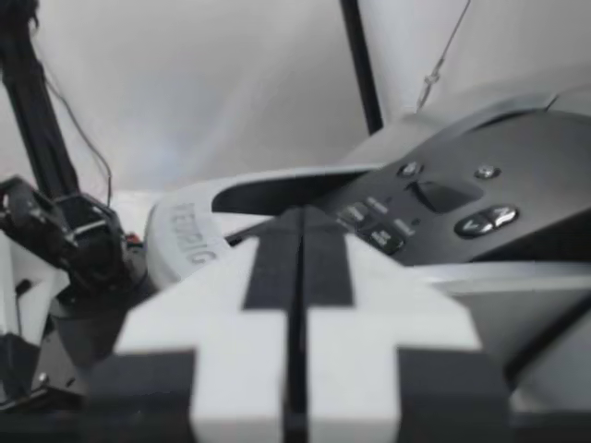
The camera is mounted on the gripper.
sensor-to-point [256, 78] distance (cm): 87
sensor-to-point [409, 26] distance (cm): 65
sensor-to-point [103, 69] distance (cm): 93
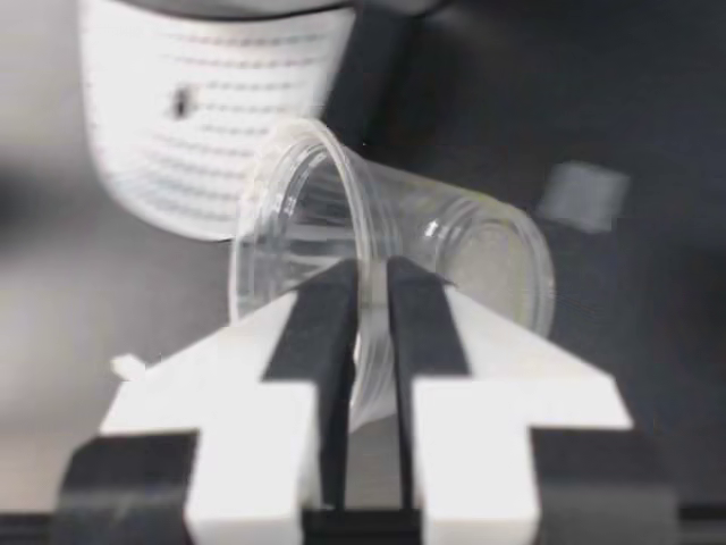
sensor-to-point [548, 209] distance (cm): 22
sensor-to-point [89, 303] distance (cm): 42
sensor-to-tray located at [193, 125] distance (cm): 31
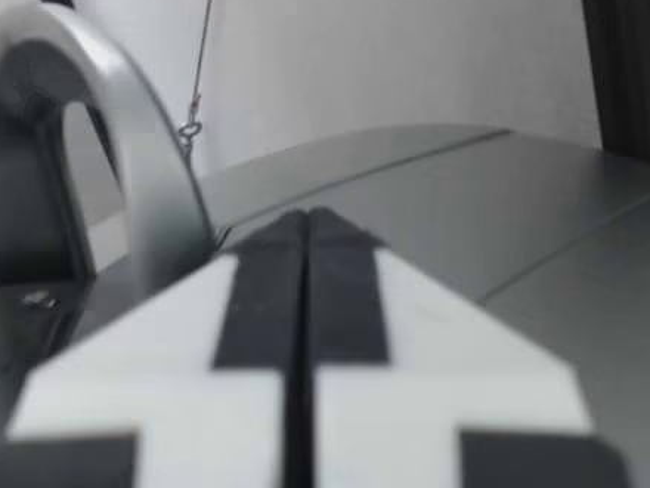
sensor-to-point [365, 213] distance (cm): 26
sensor-to-point [405, 376] distance (cm): 7
sensor-to-point [439, 271] distance (cm): 23
